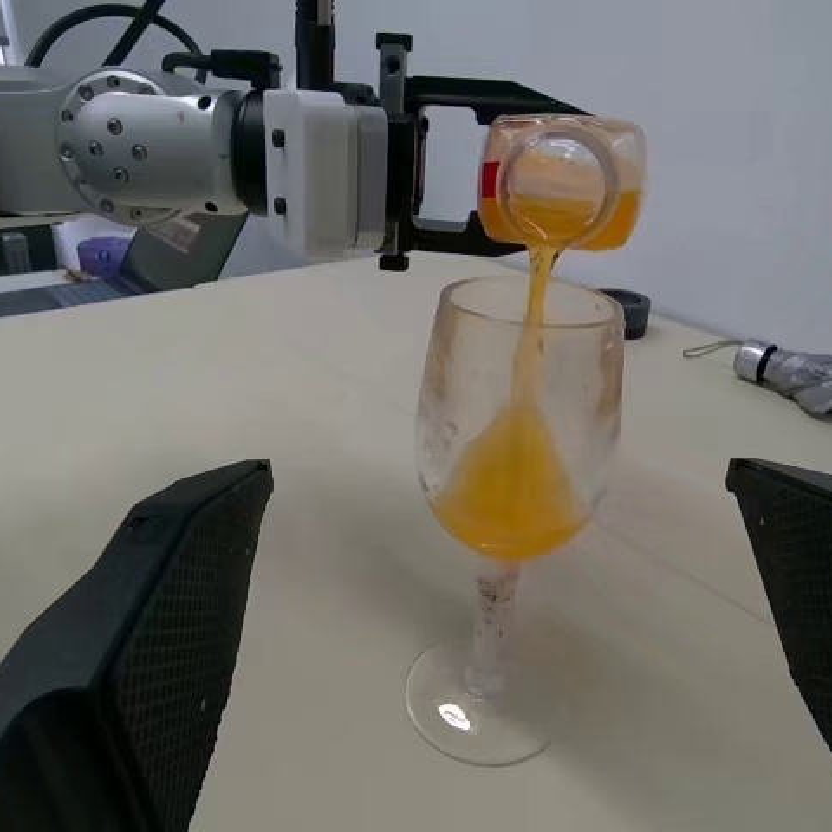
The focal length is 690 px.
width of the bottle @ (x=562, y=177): 5.2 cm
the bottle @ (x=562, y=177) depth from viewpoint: 21.0 cm
